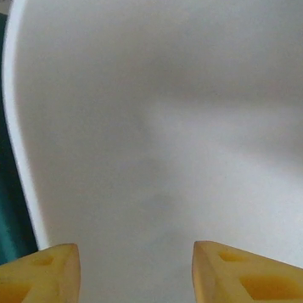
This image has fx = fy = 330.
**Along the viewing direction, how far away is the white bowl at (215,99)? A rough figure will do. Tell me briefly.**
13 cm or so.

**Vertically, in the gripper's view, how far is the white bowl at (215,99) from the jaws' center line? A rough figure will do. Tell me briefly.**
About 3 cm up.

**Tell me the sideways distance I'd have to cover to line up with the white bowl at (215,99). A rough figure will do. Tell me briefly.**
Best guess: 3 cm right.

